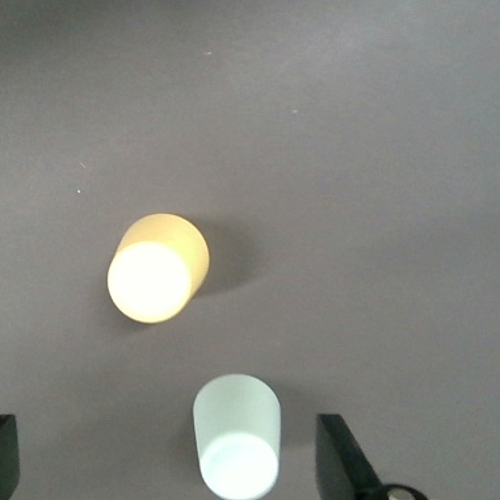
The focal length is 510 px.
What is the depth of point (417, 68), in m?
0.389
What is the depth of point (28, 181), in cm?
41.6
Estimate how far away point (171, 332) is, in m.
0.438
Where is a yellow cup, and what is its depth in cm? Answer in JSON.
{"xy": [162, 259], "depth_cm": 33.9}
